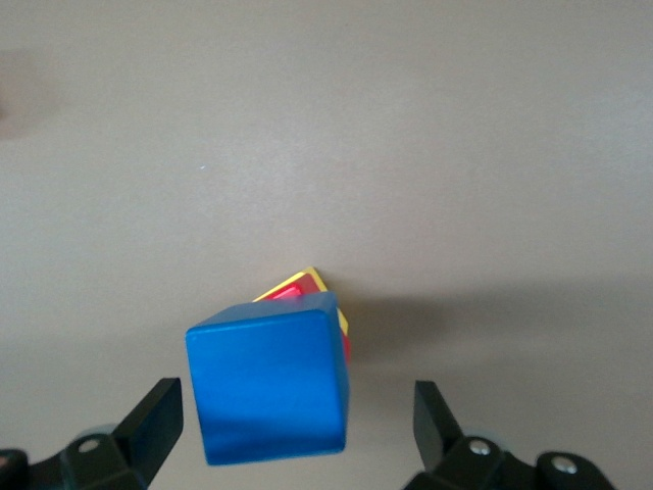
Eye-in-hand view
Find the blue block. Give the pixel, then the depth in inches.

(267, 382), 5.4 inches

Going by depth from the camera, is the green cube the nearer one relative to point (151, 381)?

no green cube in view

